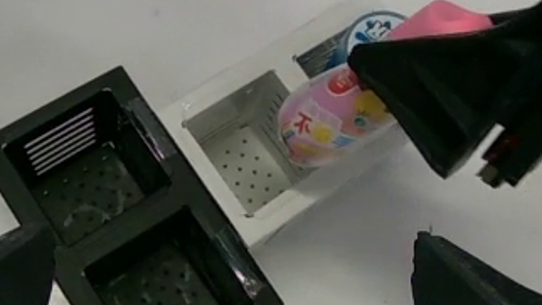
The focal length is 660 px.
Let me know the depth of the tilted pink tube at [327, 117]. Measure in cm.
~36.6 cm

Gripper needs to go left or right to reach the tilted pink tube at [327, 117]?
right

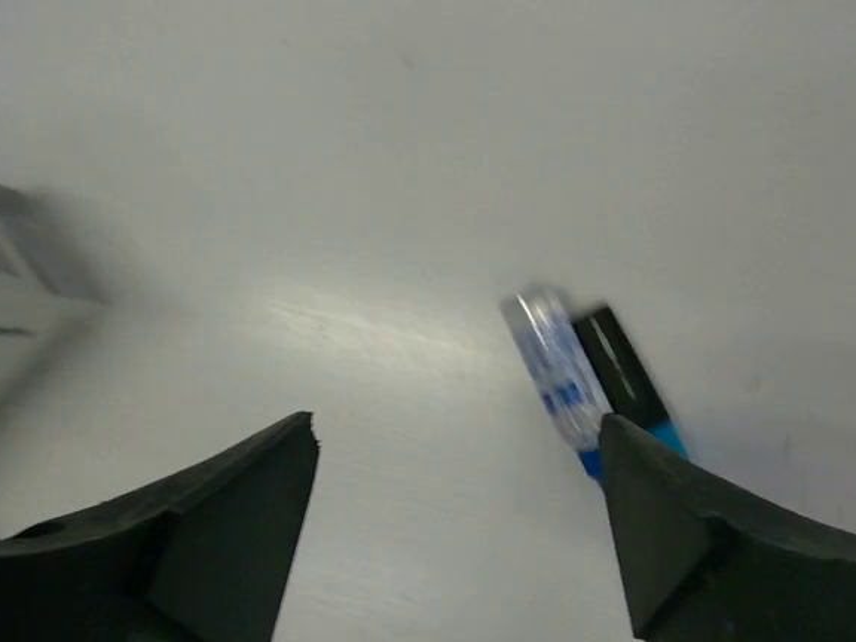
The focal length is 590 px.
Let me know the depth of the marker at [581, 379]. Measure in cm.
~30.9 cm

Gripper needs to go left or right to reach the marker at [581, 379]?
right

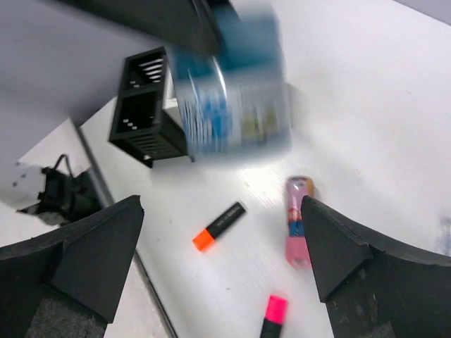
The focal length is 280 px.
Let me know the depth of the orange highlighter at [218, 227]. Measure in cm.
~46.9 cm

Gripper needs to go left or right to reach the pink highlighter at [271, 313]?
right

